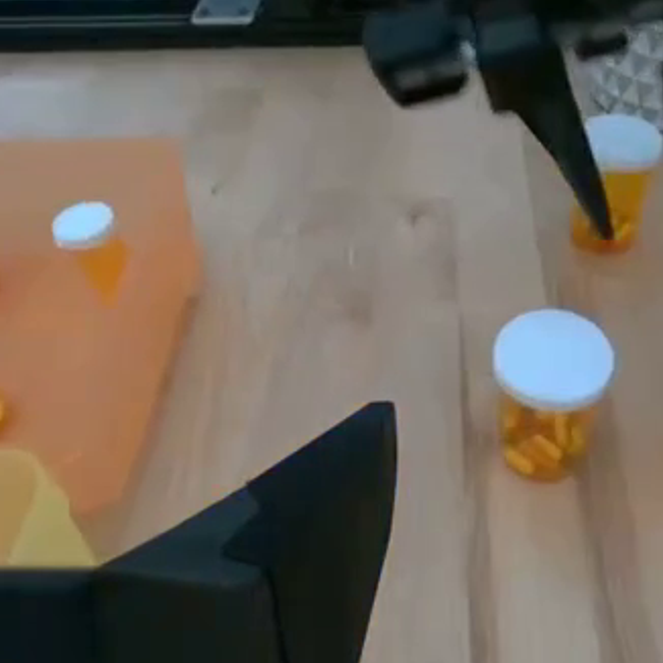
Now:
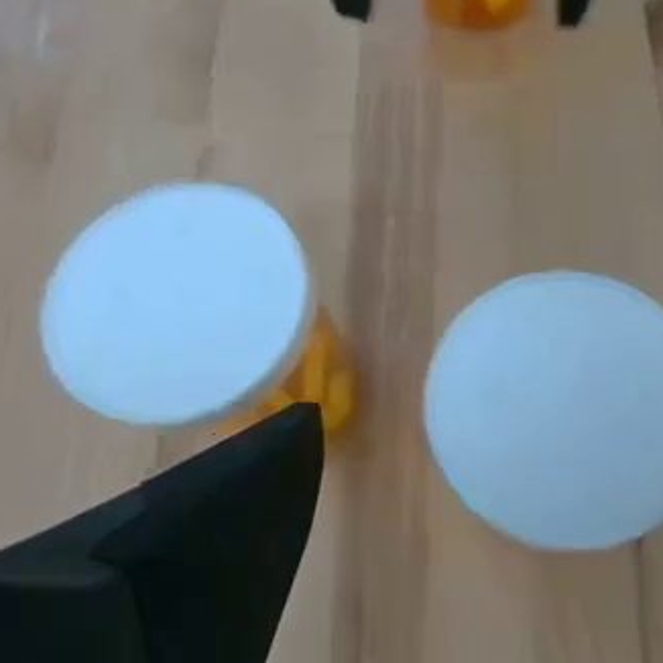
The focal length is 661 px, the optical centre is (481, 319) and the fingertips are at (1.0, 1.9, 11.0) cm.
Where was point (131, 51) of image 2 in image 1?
[405, 265]
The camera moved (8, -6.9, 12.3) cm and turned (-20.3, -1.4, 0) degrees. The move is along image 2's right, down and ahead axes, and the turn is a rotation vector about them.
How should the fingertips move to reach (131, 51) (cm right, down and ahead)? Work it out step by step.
In image 1: (405, 265)
Lens distortion: small
Corrected for the turn = (405, 265) rotated by (20.3, 1.4, 0) degrees = (415, 12)
Shift in x = 415 − 131 = 284 px
Pixels from centre = 415 − 481 = -66 px
Depth = (focal length × move right − pixels from centre × move ahead) / shift = (661 × 8 − (-66) × 12.3) / 284 = (5288 − (-811.8)) / 284 = 6099.8 / 284 = 21.5 cm
Right of the camera = (x − centre x) × depth / focal length = (131 − 481) × 21.5 / 661 = -11.4 cm
Down from the camera = (y − centre y) × depth / focal length = (51 − 319) × 21.5 / 661 = -8.7 cm
Offset = (right, down, depth) − fingertips = (-11.4, -8.7, 21.5) − (1.0, 1.9, 11.0) = (-12.4, -10.6, 10.5) cm
If I closed now, would that point be between the fingertips? no
